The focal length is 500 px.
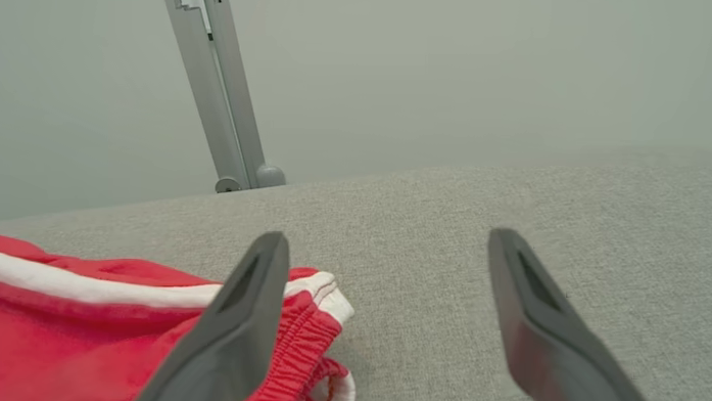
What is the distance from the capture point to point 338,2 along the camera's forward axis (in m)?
0.632

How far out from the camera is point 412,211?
1.147 ft

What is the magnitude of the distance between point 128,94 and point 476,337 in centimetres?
59.0

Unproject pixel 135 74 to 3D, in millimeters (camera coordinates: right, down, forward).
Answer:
(-283, -162, 651)

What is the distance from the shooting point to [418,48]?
66.2 cm

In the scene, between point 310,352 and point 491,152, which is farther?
point 491,152

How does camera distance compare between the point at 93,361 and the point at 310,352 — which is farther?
the point at 93,361

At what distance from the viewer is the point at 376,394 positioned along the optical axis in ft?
0.704

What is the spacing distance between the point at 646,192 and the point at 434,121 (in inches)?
15.59

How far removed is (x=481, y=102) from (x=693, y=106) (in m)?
0.314

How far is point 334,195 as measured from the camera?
0.385 metres

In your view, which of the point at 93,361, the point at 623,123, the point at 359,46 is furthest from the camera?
the point at 623,123

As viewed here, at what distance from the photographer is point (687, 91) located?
701mm

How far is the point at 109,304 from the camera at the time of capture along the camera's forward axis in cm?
22.2

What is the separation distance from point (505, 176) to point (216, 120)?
44.3 centimetres

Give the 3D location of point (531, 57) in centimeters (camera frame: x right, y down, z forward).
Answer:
(23.7, -19.1, 67.1)

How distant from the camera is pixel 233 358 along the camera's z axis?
8.0cm

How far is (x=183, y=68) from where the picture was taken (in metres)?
0.651

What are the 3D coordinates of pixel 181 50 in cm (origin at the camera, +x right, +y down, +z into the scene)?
(-22.1, -18.9, 64.2)

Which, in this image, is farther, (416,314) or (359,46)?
(359,46)

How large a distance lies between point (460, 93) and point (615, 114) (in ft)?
0.764

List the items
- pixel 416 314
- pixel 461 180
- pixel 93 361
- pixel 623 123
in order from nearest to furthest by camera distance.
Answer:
pixel 93 361, pixel 416 314, pixel 461 180, pixel 623 123

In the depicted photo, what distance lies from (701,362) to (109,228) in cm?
37.3
